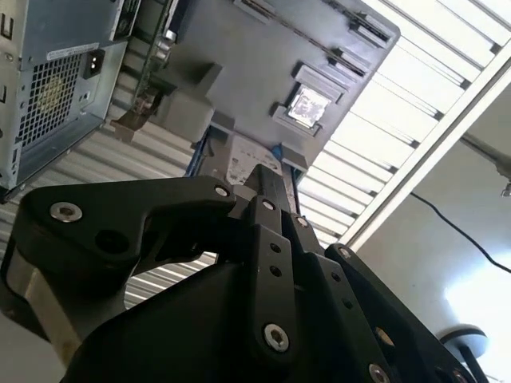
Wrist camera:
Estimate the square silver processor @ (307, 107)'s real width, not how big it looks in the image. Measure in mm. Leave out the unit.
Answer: 36
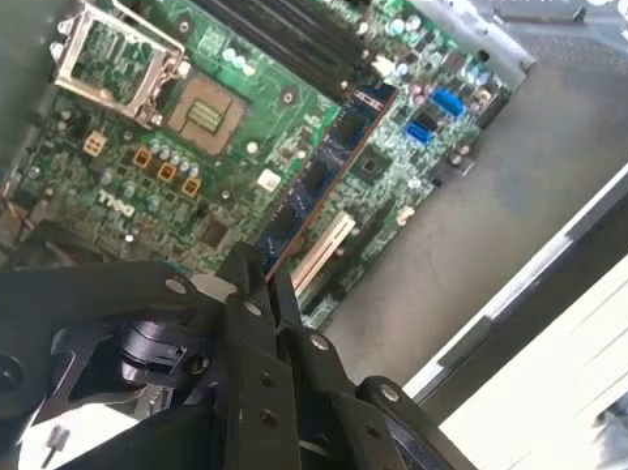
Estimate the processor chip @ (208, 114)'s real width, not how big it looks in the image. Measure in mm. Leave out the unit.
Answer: 39
